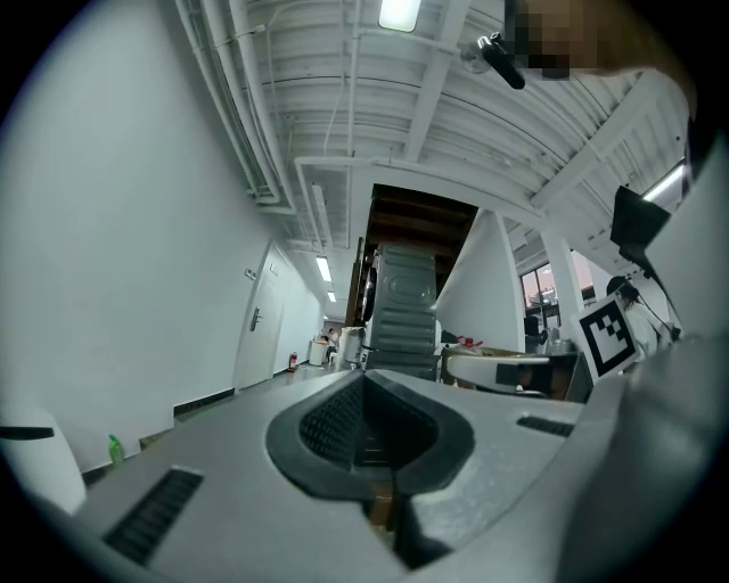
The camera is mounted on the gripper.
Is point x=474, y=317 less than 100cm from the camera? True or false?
False.
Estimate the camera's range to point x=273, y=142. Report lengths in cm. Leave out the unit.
103.8
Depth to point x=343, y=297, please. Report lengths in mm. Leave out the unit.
4178
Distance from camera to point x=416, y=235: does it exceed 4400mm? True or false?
False.
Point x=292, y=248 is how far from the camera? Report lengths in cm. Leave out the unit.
289.2
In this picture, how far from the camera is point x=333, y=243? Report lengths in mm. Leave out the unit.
2625
